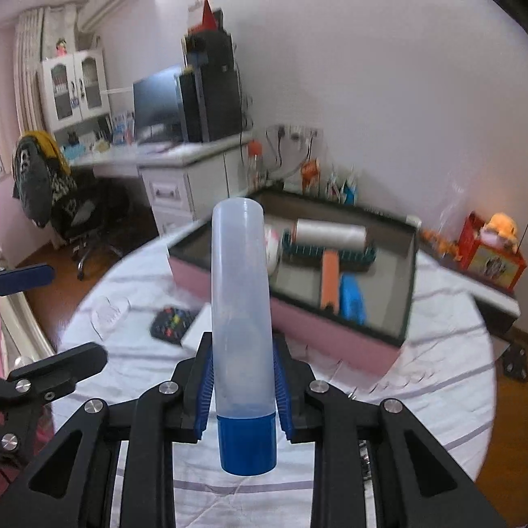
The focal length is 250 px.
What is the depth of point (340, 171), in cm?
104.3
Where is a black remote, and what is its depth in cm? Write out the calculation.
Location: (172, 321)
Opposite edges: (162, 340), (180, 308)
Size in pixels = √((180 − 162)² + (340 − 308)²) = 37 px
True size ≈ 4.1 cm
Depth = focal length × true size / size in pixels = 250 × 4.1 / 37 = 27.7 cm
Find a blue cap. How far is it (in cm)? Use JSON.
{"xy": [247, 440], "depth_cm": 8.4}
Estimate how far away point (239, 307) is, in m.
0.098
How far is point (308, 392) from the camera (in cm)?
7.4
